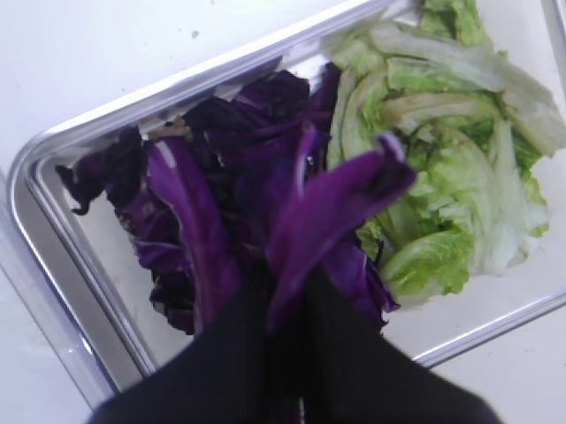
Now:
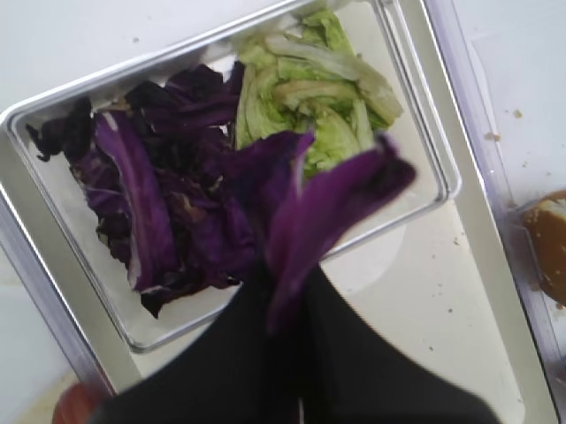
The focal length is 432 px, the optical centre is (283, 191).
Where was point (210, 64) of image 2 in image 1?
[292, 67]
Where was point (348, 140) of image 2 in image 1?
[486, 178]
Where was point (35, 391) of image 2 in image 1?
out of view
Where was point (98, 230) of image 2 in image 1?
[153, 297]
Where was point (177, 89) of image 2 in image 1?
[251, 107]
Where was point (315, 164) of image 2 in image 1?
[437, 211]
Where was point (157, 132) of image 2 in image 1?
[225, 164]
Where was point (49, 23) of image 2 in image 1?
[83, 16]
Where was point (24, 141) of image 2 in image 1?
[52, 191]
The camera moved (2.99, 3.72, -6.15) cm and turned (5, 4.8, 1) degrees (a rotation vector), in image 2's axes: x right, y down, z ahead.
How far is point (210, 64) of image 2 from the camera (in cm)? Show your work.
Same point in image 1: (292, 67)
Lens distortion: small
Corrected for the turn = (292, 67) rotated by (-5, -4.8, -1) degrees = (254, 107)
Disparity in x = 254 - 210 = 44 px
Pixels from centre = 254 - 283 = -29 px
Depth = (focal length * move right - pixels from centre * move ahead) / disparity = (432 * 2.99 - (-29) * (-6.15)) / 44 = (1291.68 - 178.35) / 44 = 1113.33 / 44 = 25.3 cm
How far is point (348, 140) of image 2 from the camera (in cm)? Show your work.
Same point in image 1: (486, 178)
Lens distortion: small
Corrected for the turn = (486, 178) rotated by (-5, -4.8, -1) degrees = (444, 212)
Disparity in x = 444 - 348 = 96 px
Pixels from centre = 444 - 283 = 161 px
Depth = (focal length * move right - pixels from centre * move ahead) / disparity = (432 * 2.99 - 161 * (-6.15)) / 96 = (1291.68 - (-990.15)) / 96 = 2281.83 / 96 = 23.8 cm
